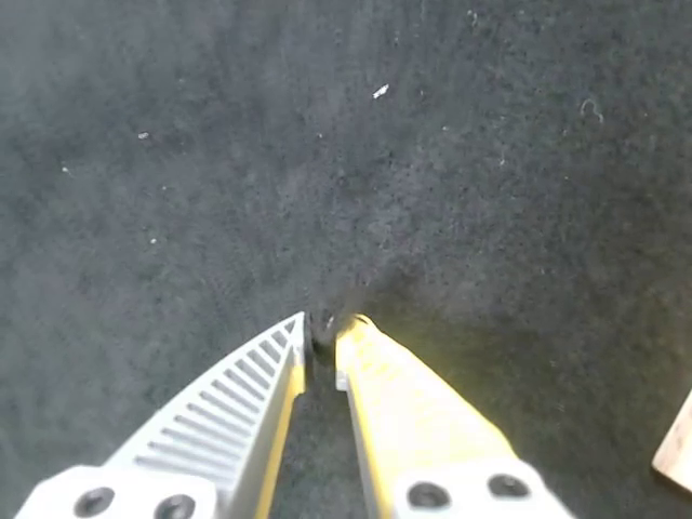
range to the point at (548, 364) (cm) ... 14
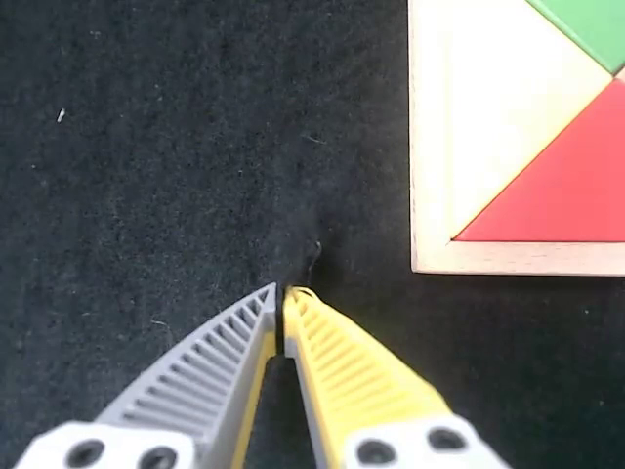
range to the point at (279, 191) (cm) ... 14
